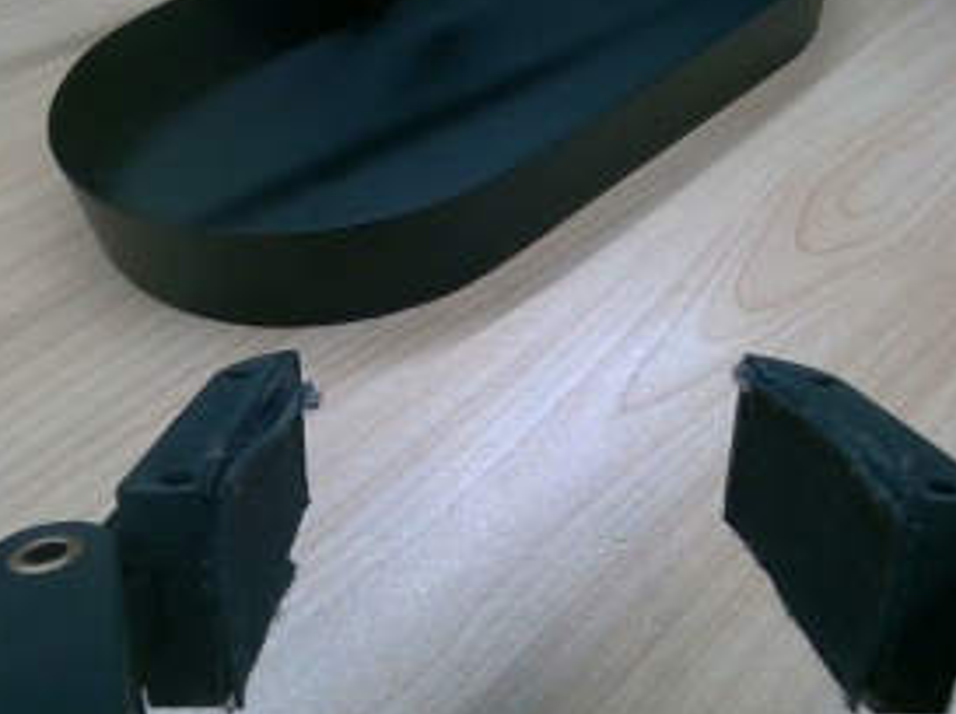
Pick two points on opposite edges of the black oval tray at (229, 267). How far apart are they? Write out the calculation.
Actual span ≈ 18.6 cm
Edges: (50, 134), (684, 134)
Span in the image = 684 − 50 = 634 px
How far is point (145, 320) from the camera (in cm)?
20.1
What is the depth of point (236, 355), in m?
0.191
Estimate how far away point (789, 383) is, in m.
0.090
